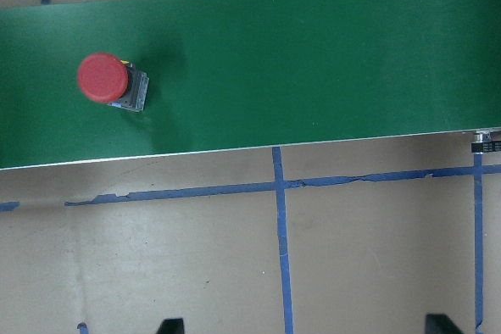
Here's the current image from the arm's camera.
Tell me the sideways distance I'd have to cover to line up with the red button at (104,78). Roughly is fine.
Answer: left by 15 centimetres
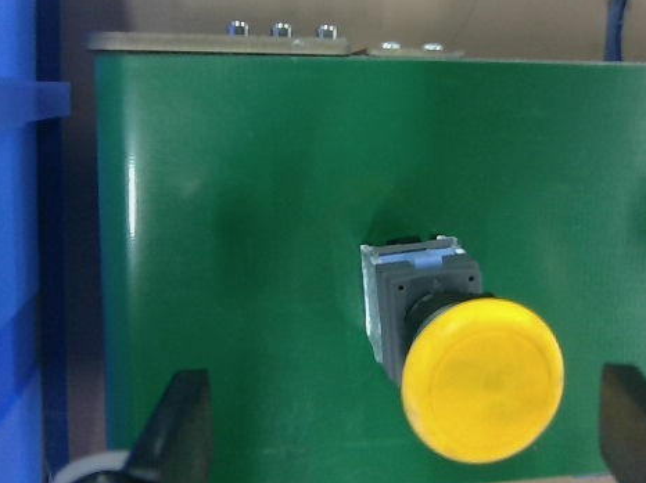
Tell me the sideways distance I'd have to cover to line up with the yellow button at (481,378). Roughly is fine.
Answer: right by 2 centimetres
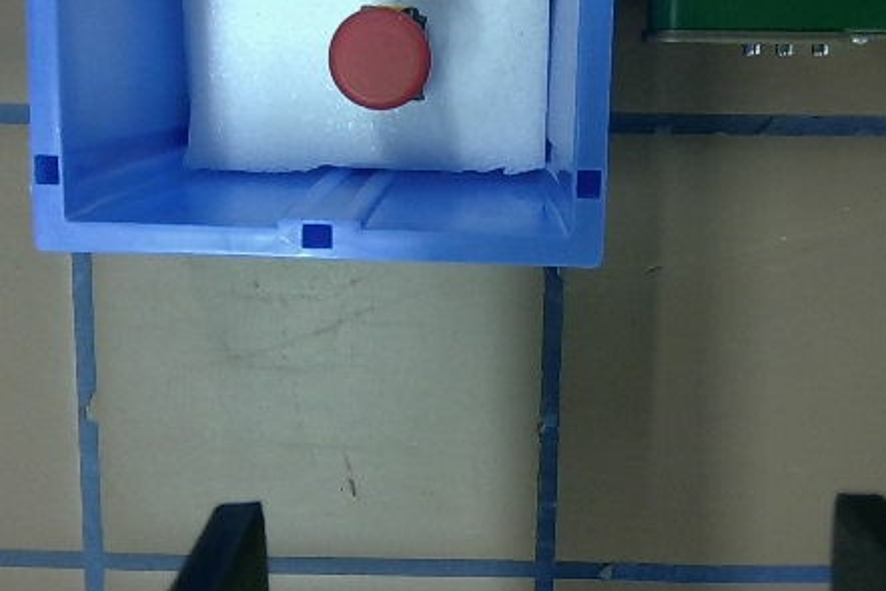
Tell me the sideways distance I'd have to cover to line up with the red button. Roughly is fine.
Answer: left by 5 centimetres
